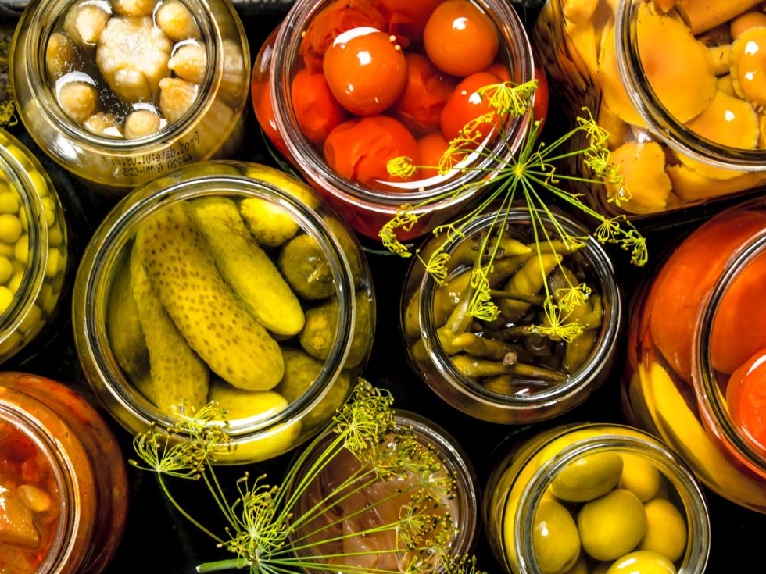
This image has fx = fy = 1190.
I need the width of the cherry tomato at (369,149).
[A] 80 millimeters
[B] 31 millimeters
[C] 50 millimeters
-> B
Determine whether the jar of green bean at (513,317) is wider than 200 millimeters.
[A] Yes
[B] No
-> B
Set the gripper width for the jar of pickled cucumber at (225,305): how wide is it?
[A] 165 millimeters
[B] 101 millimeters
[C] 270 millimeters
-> B
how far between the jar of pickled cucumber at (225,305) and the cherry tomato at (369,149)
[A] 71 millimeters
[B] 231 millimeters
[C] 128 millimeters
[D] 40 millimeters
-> A
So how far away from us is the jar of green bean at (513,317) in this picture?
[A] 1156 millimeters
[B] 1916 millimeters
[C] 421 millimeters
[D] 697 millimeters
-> C
